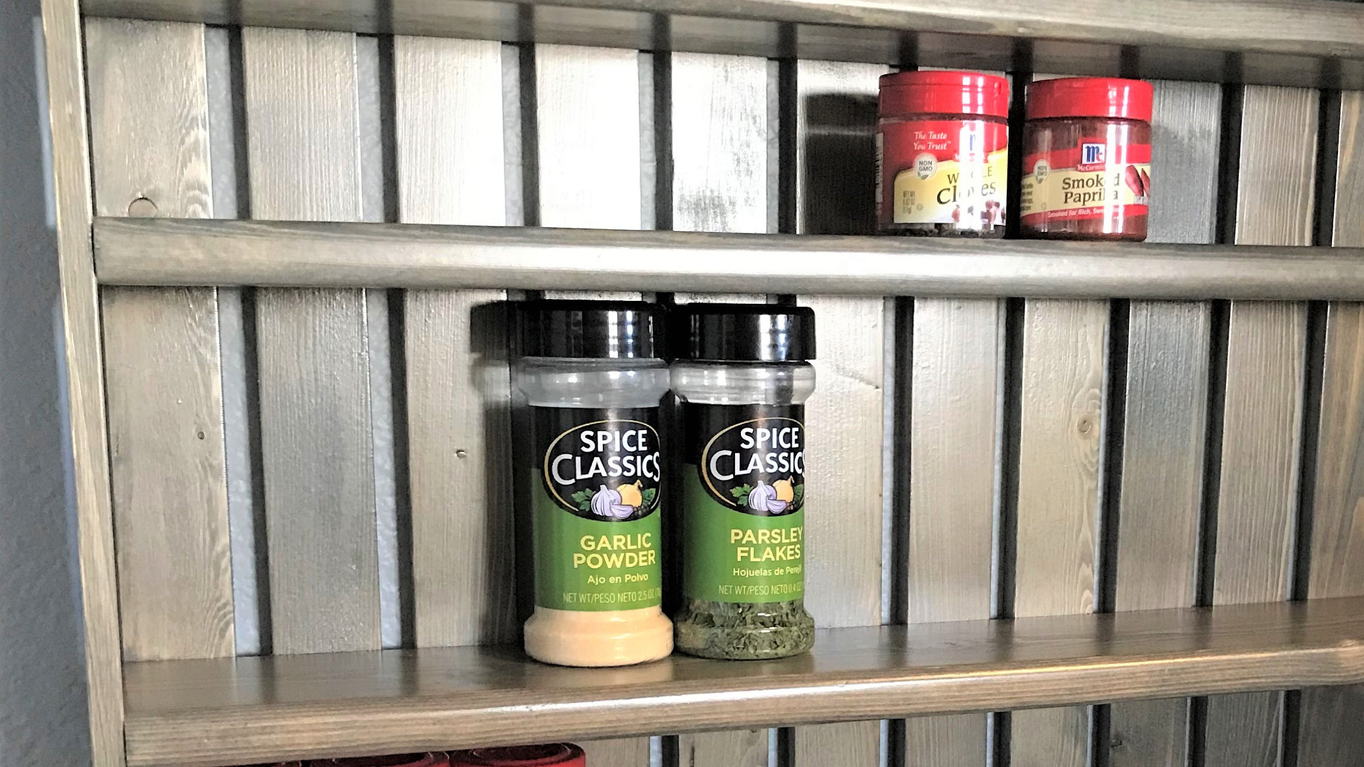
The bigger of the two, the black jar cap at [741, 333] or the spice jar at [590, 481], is the spice jar.
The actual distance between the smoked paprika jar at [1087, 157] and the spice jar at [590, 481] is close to 19.8 cm.
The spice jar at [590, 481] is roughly 4.5 cm across.
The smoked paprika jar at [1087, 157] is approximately 4.4 cm in width.
